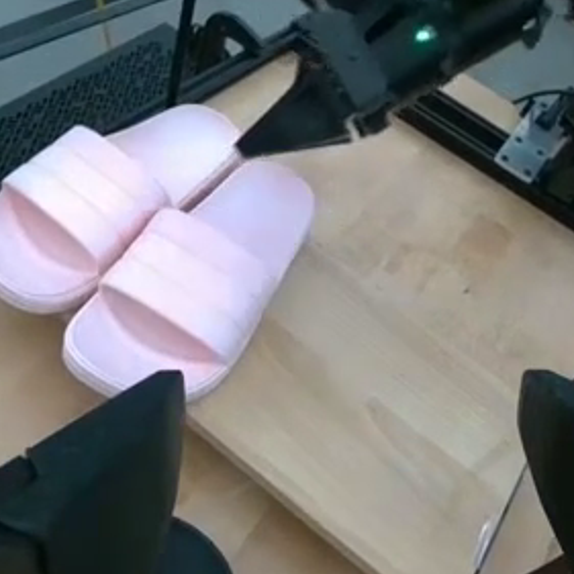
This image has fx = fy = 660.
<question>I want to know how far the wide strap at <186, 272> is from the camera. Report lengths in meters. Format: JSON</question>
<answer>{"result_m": 0.430}</answer>
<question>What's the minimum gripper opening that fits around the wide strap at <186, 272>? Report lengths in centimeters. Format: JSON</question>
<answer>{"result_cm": 9.3}</answer>
